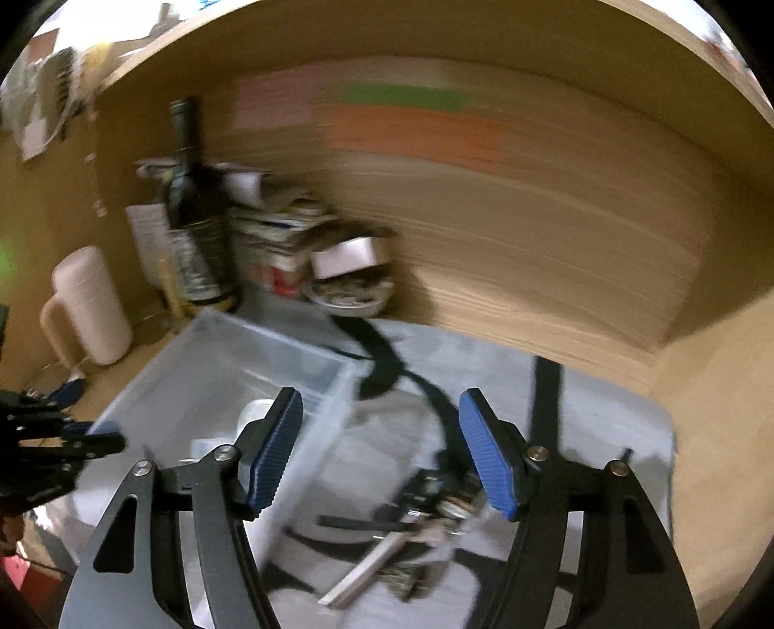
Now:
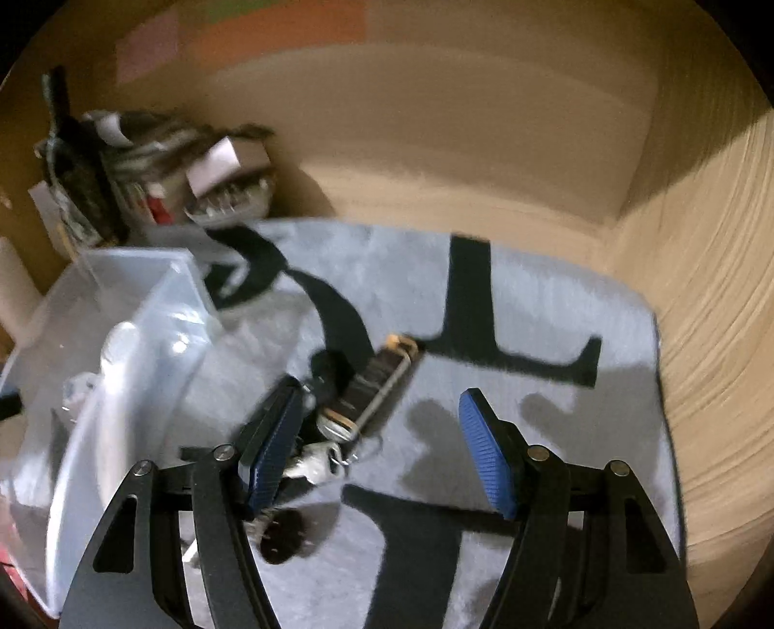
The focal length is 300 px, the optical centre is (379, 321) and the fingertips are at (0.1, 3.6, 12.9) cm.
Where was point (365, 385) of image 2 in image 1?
[474, 479]
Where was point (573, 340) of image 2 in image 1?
[612, 451]
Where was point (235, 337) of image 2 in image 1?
[367, 428]
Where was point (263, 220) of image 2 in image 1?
[382, 318]
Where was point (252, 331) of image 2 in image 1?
[382, 425]
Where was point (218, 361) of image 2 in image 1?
[353, 448]
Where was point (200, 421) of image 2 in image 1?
[337, 497]
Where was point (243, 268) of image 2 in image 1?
[367, 361]
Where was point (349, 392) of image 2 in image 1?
[466, 484]
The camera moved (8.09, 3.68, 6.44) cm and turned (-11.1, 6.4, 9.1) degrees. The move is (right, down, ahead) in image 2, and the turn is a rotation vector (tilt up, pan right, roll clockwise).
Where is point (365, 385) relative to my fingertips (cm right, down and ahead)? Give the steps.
Match in image 1: (474, 479)
Lens distortion: too large to triangulate
Depth ≈ 17.8 cm
Right of the camera = (x - centre x) × depth / focal length = (365 - 379) × 17.8 / 300 = -0.8 cm
Down from the camera = (y - centre y) × depth / focal length = (385 - 321) × 17.8 / 300 = 3.8 cm
From the fingertips = (right, down, depth) - fingertips = (-0.8, 3.8, 17.8) - (0.1, 3.6, 12.9) = (-0.9, 0.2, 4.9) cm
Would the fingertips close on that exact spot? no
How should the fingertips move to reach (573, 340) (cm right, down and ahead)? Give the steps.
Match in image 1: (612, 451)
Lens distortion: too large to triangulate
Depth ≈ 21.6 cm
Right of the camera ≈ 16.5 cm
Down from the camera ≈ 1.6 cm
From the fingertips = (right, down, depth) - fingertips = (16.5, 1.6, 21.6) - (0.1, 3.6, 12.9) = (16.4, -2.0, 8.7) cm
Would the fingertips close on that exact spot? no
